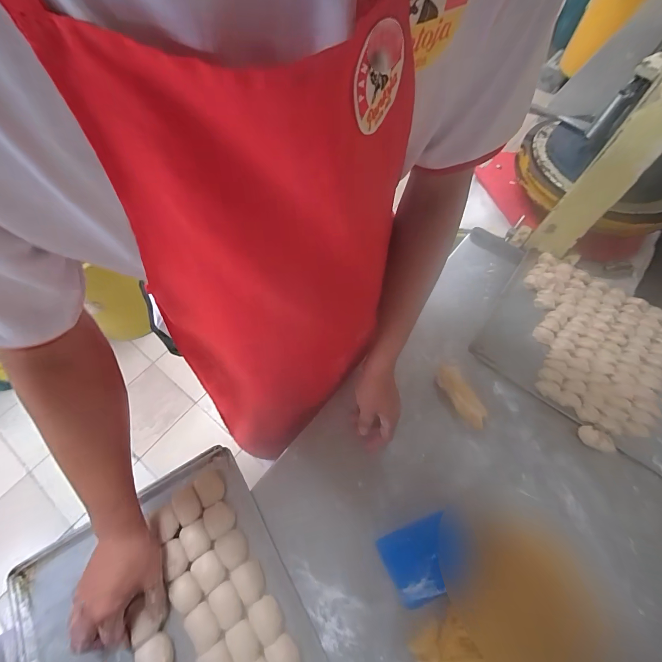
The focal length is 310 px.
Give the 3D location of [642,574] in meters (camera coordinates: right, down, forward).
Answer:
(0.473, 0.369, 0.473)

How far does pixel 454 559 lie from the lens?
1.520ft

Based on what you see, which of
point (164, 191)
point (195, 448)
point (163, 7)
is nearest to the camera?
point (163, 7)

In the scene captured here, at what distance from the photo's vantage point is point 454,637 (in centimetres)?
41.5

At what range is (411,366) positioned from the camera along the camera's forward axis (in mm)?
619

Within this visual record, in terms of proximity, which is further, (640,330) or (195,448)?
(195,448)

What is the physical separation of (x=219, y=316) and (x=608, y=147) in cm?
77.1

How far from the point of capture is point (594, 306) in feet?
2.175

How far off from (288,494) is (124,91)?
1.739ft

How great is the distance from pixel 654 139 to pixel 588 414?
509mm

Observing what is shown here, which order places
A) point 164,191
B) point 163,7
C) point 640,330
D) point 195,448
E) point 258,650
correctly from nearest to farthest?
point 163,7
point 164,191
point 258,650
point 640,330
point 195,448

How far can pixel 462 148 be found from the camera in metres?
0.280

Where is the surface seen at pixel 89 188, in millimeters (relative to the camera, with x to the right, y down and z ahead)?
(-142, -84, 183)

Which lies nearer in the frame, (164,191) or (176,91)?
(176,91)

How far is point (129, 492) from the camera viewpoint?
1.342ft

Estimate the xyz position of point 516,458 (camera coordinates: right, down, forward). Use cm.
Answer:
(32.1, 22.2, 54.0)

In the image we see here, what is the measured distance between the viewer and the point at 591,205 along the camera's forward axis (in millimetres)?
648

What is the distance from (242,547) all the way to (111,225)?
1.550ft

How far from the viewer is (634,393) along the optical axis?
582 millimetres

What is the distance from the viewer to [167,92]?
0.148 metres

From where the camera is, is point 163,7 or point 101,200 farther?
point 101,200

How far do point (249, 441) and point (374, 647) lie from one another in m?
0.358

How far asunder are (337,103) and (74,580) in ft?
2.190
